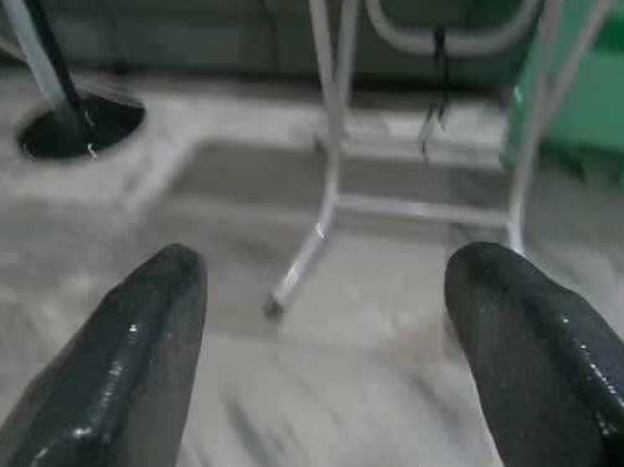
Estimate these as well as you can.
Question: Pixel [501, 283] is how far from pixel [561, 316]?
A: 58 mm
B: 120 mm
C: 28 mm
D: 14 mm
Answer: D

Question: How much distance lies between pixel [539, 9] and pixel [346, 329], point to point?
A: 338 mm
B: 679 mm
Answer: B

Question: What depth would a depth sensor at the camera report for pixel [561, 316]?
A: 46 mm
B: 30 mm
C: 70 mm
D: 107 mm
Answer: C

Question: Tell me if pixel [461, 41] is beyond 500 mm from the camera.
A: No
B: Yes
Answer: B

